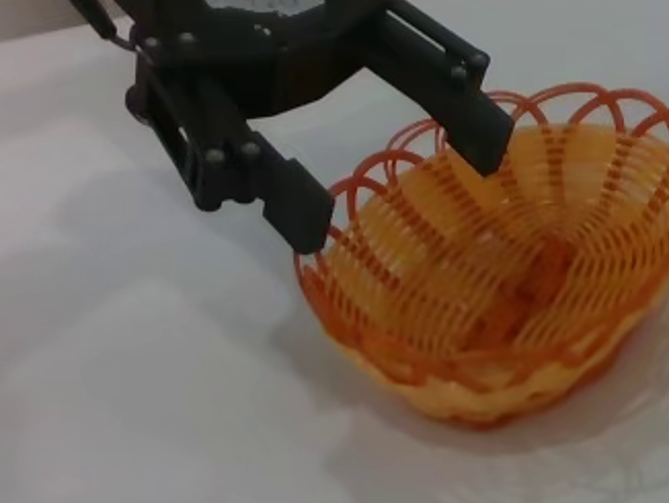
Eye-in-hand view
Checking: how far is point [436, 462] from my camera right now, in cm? 37.0 centimeters
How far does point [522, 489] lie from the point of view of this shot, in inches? 13.9 inches
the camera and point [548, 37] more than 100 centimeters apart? No
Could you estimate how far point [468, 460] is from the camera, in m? 0.369 meters
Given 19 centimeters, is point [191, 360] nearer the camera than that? No
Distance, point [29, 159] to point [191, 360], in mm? 213 millimeters
